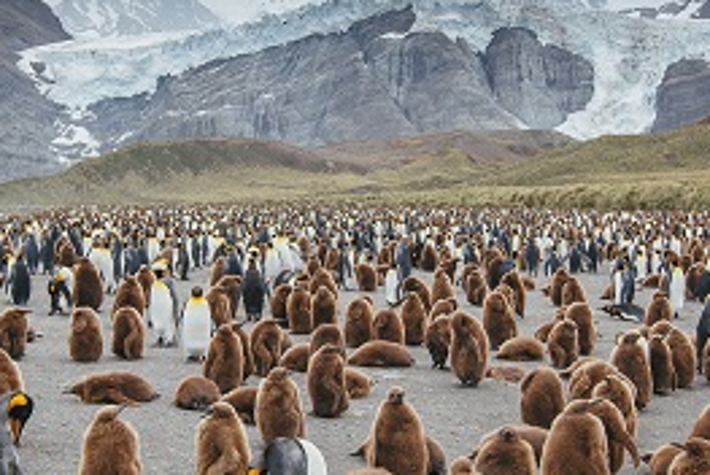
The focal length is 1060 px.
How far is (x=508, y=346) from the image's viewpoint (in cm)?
1434

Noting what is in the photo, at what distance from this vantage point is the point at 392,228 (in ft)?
147

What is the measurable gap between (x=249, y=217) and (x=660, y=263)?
1270 inches

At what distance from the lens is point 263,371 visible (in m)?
12.4

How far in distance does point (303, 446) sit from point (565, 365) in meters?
7.75

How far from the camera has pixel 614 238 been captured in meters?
38.7

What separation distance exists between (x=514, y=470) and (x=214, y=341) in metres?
5.51

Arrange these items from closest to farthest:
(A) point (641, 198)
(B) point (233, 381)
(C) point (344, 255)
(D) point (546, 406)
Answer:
(D) point (546, 406)
(B) point (233, 381)
(C) point (344, 255)
(A) point (641, 198)

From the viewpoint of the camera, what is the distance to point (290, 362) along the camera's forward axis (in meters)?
12.6

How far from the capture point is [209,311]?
14.4m

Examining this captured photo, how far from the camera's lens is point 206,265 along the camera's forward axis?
34.6m

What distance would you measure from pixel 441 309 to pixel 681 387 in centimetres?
435

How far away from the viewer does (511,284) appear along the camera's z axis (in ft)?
66.8

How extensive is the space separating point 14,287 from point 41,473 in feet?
44.5

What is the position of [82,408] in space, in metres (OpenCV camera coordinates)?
(-2.84, 1.79, 10.84)

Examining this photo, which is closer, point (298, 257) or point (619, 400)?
point (619, 400)

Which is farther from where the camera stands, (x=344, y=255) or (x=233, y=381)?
(x=344, y=255)

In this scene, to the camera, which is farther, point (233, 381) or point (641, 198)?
point (641, 198)

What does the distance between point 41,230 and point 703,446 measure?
120 feet

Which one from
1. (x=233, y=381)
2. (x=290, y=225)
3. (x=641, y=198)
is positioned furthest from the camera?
(x=641, y=198)

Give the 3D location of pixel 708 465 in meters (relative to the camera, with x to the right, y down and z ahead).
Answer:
(2.20, 1.43, 6.69)

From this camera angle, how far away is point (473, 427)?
10.4 m

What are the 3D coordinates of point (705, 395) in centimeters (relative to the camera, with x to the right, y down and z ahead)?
(401, 182, 1234)
